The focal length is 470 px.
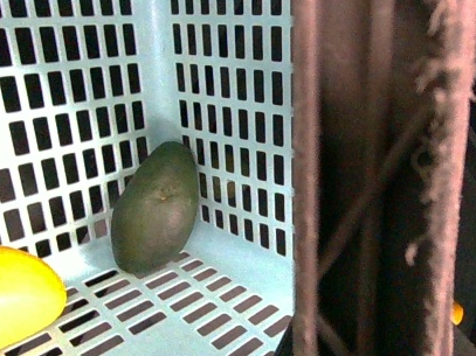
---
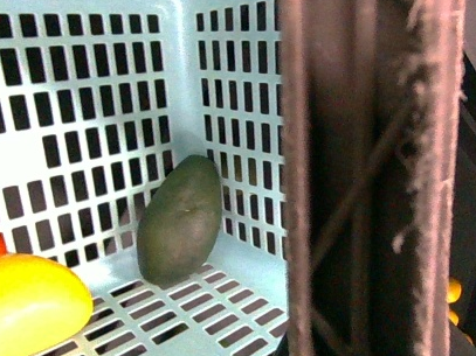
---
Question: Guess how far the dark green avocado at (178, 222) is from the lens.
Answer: Around 12.6 inches

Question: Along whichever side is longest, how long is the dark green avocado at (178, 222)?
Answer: Around 3.8 inches

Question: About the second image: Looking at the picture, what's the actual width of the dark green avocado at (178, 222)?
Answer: Around 2.1 inches

